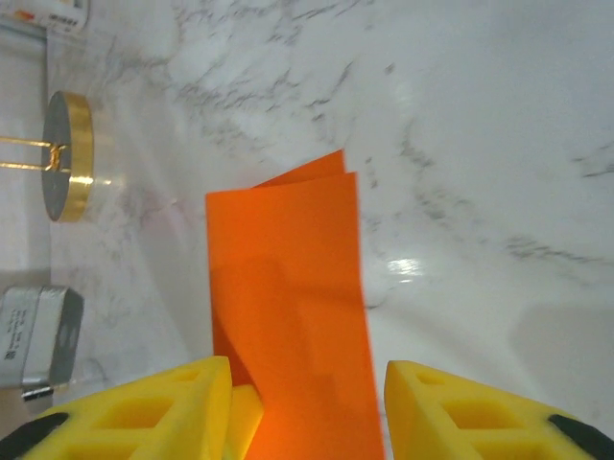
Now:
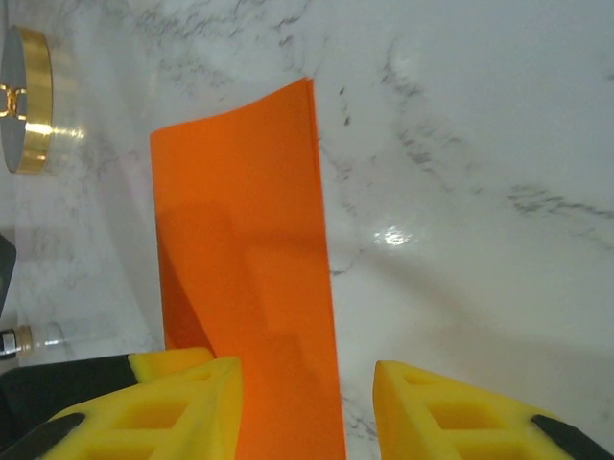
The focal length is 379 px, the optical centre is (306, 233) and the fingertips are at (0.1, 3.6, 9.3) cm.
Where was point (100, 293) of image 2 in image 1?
[143, 330]
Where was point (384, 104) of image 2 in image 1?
[404, 172]
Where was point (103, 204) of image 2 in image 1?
[146, 249]
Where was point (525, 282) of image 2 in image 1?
[524, 313]
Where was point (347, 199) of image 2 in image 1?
[377, 247]
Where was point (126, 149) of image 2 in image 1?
[170, 200]
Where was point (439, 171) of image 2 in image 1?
[452, 225]
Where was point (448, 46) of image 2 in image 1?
[454, 129]
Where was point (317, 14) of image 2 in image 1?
[345, 98]
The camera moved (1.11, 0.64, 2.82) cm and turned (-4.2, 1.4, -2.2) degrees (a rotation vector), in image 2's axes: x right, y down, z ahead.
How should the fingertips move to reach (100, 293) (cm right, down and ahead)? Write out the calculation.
Same point in image 1: (143, 330)
Lens distortion: small
With the camera's turn undone = (143, 330) rotated by (4.2, -1.4, 2.2) degrees = (131, 295)
Disparity in x = 131 - 100 = 31 px
Pixels from centre = 131 - 306 = -175 px
Depth = (focal length * move right - pixels from centre * move ahead) / disparity = (379 * 1.11 - (-175) * 2.82) / 31 = (420.69 - (-493.5)) / 31 = 914.19 / 31 = 29.5 cm
Right of the camera ≈ -16.2 cm
Down from the camera ≈ 4.8 cm
From the fingertips = (right, down, depth) - fingertips = (-16.2, 4.8, 29.5) - (0.1, 3.6, 9.3) = (-16.3, 1.2, 20.2) cm
Between the fingers? no
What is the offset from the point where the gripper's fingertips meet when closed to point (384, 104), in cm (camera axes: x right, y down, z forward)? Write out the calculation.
Same point in image 1: (404, 172)
Lens distortion: small
With the camera's turn undone = (404, 172) rotated by (4.2, -1.4, 2.2) degrees = (398, 147)
Disparity in y = 147 - 104 = 43 px
Pixels from centre = 147 - 233 = -86 px
Depth = (focal length * move down - pixels from centre * move ahead) / disparity = (379 * 0.64 - (-86) * 2.82) / 43 = (242.56 - (-242.52)) / 43 = 485.08 / 43 = 11.3 cm
Right of the camera = (x - centre x) * depth / focal length = (384 - 306) * 11.3 / 379 = 2.3 cm
Down from the camera = (y - centre y) * depth / focal length = (104 - 233) * 11.3 / 379 = -3.8 cm
From the fingertips = (right, down, depth) - fingertips = (2.3, -3.8, 11.3) - (0.1, 3.6, 9.3) = (2.2, -7.4, 2.0) cm
Between the fingers? no
